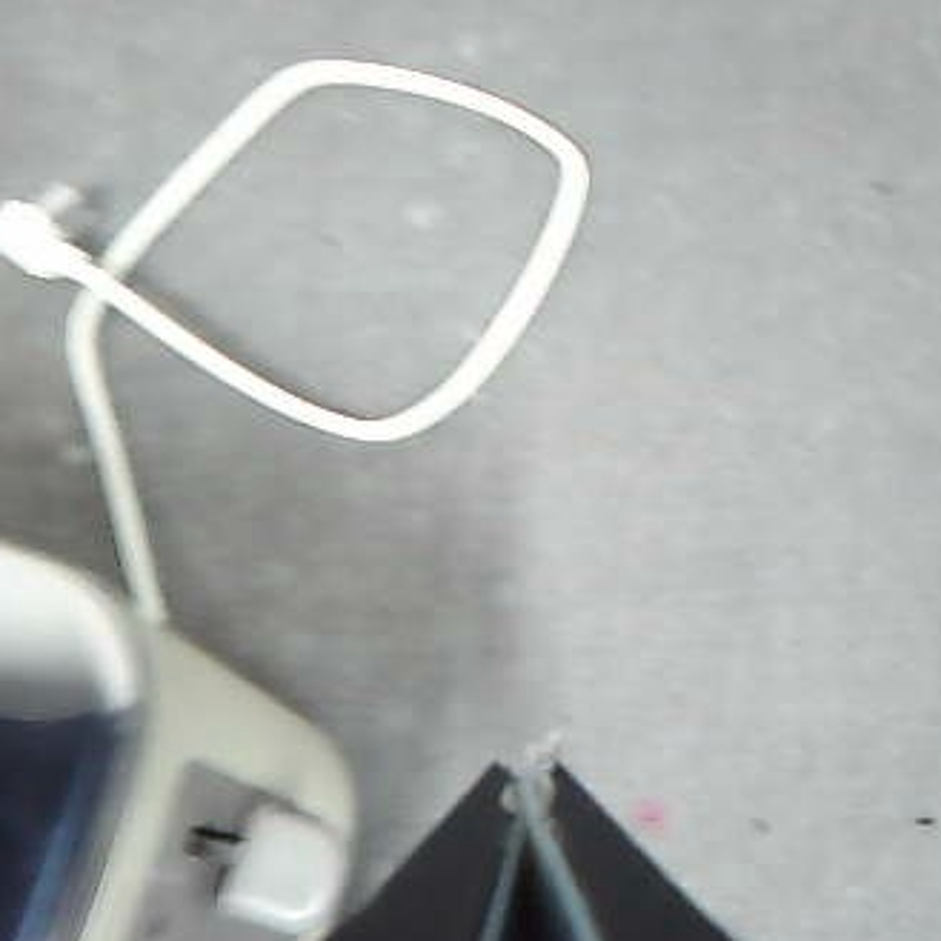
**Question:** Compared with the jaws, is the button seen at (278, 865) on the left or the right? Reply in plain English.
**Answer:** It's left for the button seen at (278, 865).

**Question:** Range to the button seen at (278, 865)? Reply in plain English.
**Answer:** That's 302 millimeters.

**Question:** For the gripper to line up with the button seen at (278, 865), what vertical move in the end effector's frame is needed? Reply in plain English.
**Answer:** Looks like 108 millimeters down.

